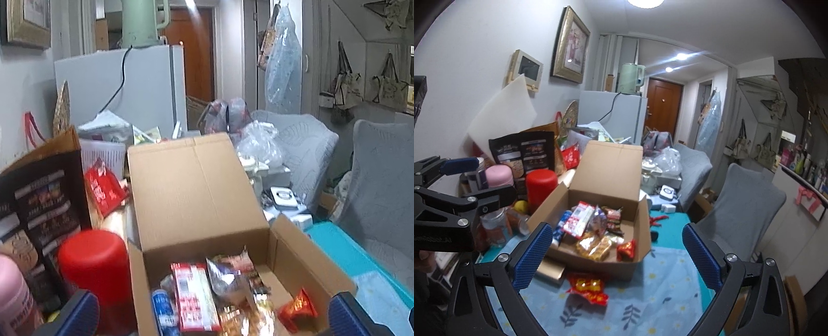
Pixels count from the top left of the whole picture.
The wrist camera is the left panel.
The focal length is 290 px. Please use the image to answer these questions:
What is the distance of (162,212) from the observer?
50.8 cm

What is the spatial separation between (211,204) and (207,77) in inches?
147.14

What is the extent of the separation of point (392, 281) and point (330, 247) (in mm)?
160

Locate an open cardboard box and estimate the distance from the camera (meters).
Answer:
[198,216], 0.511 meters

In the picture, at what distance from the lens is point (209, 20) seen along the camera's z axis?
374.1 cm

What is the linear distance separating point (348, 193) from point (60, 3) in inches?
69.80

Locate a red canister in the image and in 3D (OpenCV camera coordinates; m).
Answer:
(96, 272), at (-0.143, 0.130, 0.336)

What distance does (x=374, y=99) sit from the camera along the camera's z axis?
2223 millimetres

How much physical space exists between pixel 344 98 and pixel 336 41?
463 mm

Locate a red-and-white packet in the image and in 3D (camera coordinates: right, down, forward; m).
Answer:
[194,303], at (-0.018, 0.193, 0.385)

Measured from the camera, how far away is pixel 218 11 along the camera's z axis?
3.572 meters

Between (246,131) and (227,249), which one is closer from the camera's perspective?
(227,249)

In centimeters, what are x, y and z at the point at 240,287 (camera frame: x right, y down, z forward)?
(4.7, 16.3, 37.5)

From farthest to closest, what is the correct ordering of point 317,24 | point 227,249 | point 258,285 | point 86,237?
point 317,24
point 227,249
point 258,285
point 86,237

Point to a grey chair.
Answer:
[397, 201]

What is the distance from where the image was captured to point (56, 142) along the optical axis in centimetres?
41.2

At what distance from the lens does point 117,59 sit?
102.3cm

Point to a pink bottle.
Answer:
[6, 296]

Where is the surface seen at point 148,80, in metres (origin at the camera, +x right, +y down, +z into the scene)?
(-0.225, -0.344, 1.089)

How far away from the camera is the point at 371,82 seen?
2.176 metres

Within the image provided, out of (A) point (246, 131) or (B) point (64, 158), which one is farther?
(A) point (246, 131)

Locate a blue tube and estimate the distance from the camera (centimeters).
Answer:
(168, 327), 36.5 centimeters

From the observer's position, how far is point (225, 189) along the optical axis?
557mm
